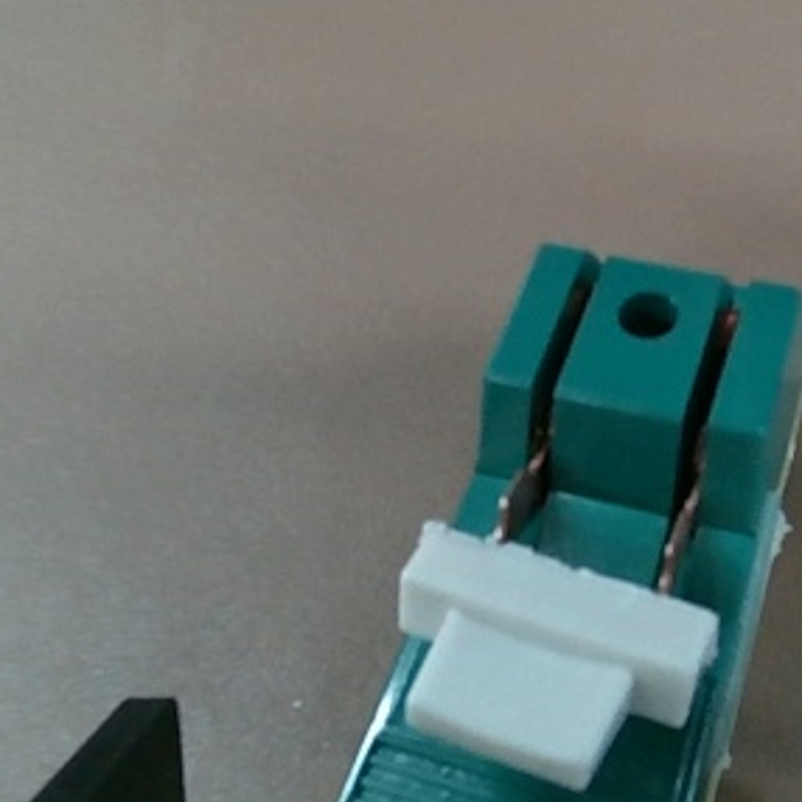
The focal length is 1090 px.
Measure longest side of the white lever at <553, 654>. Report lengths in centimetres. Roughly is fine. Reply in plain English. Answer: Judging from the image, the white lever at <553, 654> is about 4 cm long.
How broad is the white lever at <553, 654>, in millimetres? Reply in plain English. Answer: The physical width of the white lever at <553, 654> comes out to 24 mm.
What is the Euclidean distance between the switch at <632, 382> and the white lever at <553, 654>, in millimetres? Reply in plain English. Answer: The straight-line distance between the switch at <632, 382> and the white lever at <553, 654> is 41 mm.
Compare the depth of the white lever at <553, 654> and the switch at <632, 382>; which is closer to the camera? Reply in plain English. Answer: Of the white lever at <553, 654> and the switch at <632, 382>, the camera is closer to the white lever.
